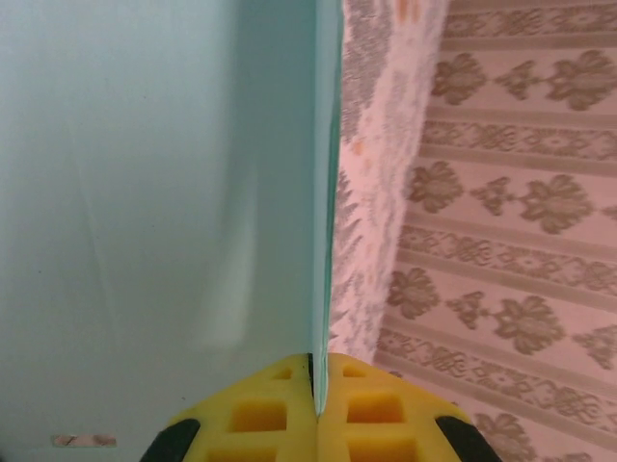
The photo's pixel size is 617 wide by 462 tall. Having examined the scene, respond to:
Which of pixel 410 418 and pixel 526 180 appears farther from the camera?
pixel 526 180

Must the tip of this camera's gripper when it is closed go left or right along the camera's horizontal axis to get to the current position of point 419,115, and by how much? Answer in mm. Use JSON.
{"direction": "right", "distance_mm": 126}

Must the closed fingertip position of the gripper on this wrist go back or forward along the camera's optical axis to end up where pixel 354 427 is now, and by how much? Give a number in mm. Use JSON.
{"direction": "back", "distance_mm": 33}

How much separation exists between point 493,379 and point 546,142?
11.22 inches

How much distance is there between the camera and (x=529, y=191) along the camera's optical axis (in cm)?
43.7

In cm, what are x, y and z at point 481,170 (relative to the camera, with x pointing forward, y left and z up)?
(46.3, -21.0, 7.4)

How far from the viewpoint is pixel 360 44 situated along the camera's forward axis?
277 mm

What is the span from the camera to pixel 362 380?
0.247 ft

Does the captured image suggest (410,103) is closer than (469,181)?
Yes

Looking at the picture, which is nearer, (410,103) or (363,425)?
(363,425)

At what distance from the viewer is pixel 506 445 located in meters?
0.433

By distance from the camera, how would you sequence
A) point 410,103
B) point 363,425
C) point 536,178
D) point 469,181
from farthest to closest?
point 469,181, point 536,178, point 410,103, point 363,425

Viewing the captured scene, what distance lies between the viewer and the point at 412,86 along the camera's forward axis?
0.398 metres

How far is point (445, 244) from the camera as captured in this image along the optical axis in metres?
0.478

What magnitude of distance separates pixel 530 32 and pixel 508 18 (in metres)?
0.033

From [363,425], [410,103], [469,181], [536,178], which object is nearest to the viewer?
[363,425]

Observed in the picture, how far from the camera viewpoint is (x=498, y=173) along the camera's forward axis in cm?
45.4

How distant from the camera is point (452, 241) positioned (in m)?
0.474

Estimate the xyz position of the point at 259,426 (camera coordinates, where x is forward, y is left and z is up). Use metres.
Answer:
(0.071, 0.010, -0.037)

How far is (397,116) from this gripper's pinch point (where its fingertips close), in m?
0.331

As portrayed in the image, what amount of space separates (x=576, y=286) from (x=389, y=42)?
1.081ft

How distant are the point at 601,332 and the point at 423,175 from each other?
262 millimetres

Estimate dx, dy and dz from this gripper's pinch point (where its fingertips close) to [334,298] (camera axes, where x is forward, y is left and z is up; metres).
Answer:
(0.235, -0.019, -0.024)

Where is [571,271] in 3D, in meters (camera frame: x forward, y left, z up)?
(0.414, -0.289, -0.046)

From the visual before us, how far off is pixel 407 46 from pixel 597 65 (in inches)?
9.10

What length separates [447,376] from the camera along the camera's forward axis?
0.467 m

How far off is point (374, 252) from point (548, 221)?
20.9 cm
